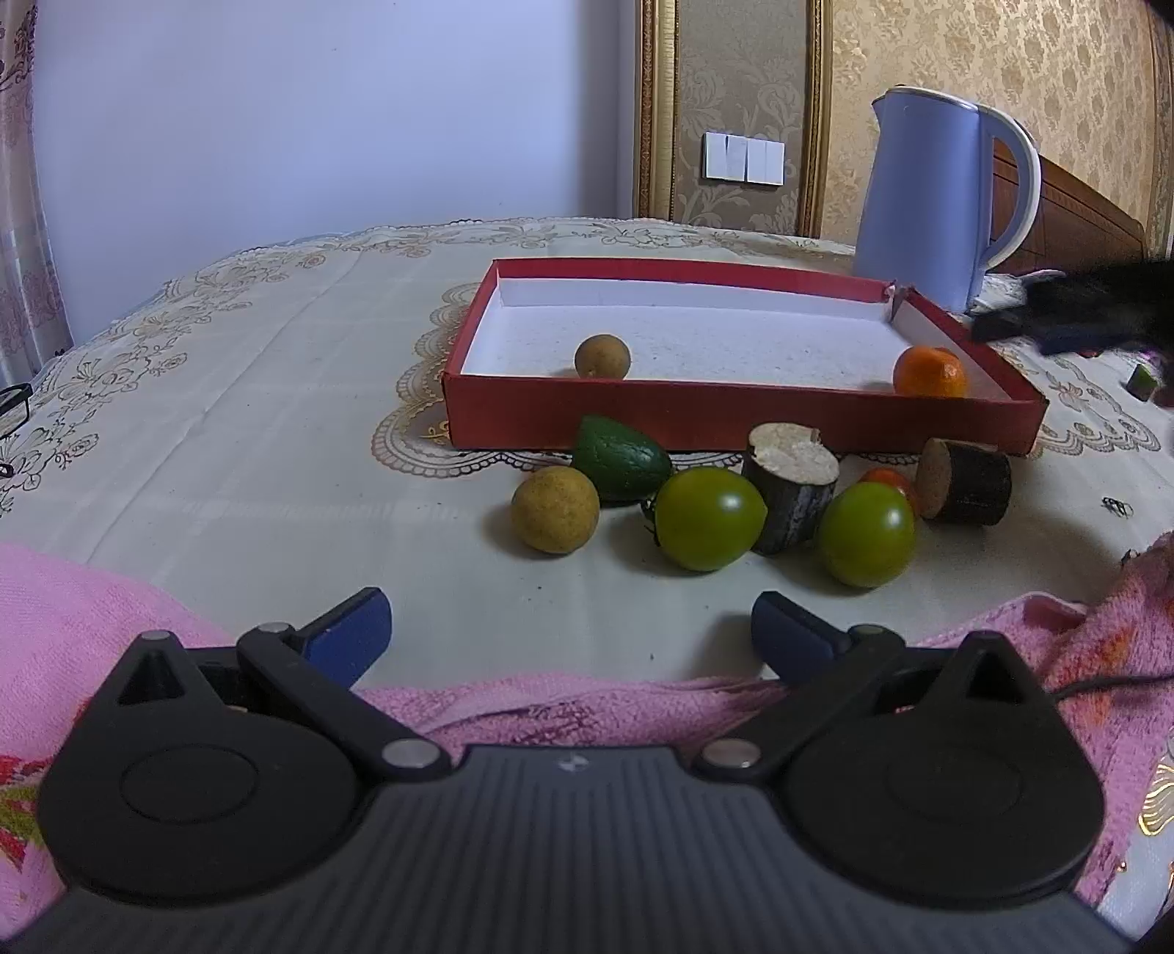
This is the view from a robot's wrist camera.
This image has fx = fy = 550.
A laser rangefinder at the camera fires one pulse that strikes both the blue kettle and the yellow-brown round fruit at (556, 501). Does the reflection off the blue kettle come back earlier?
no
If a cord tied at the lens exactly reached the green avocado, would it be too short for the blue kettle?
yes
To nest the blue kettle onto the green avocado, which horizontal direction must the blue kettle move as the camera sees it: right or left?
left
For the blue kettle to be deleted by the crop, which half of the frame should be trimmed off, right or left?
right
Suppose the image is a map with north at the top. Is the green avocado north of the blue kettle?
no
